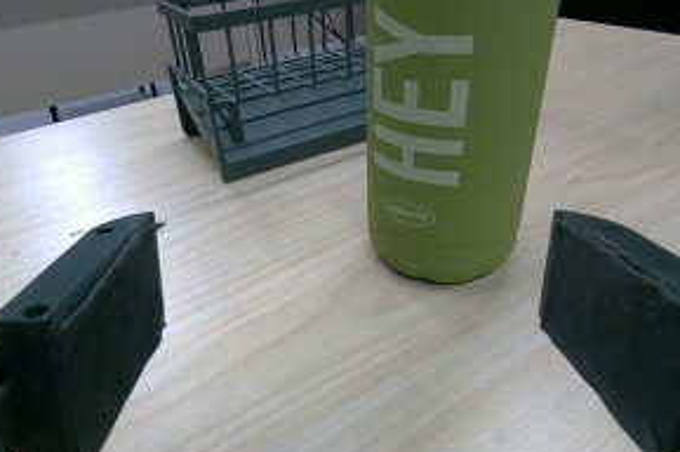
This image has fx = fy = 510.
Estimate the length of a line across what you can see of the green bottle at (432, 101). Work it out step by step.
Real span ≈ 6.3 cm
Edge pixels: (370, 101), (540, 101)
Span in pixels = 540 - 370 = 170 px
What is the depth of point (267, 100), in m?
0.384
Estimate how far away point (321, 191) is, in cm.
31.5
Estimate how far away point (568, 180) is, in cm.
30.5
